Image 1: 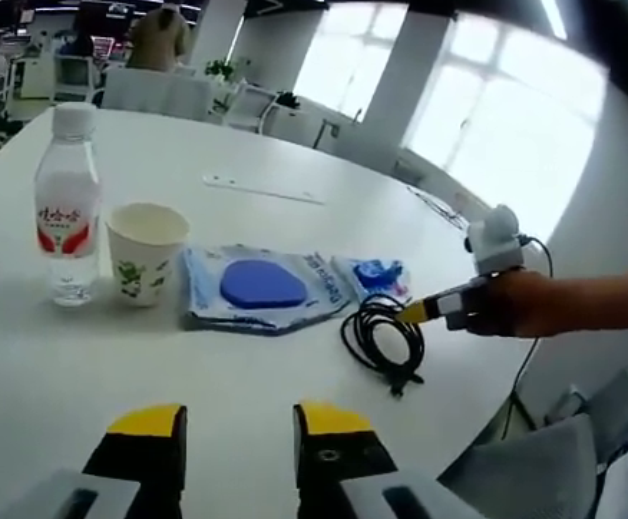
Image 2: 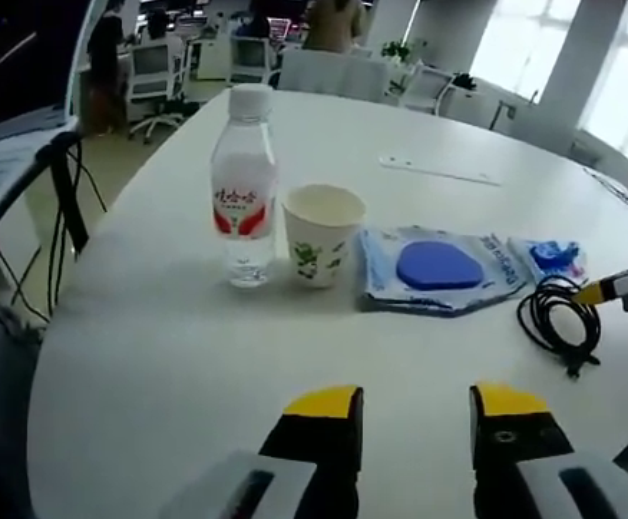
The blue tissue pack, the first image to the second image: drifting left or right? right
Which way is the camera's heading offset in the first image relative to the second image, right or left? right
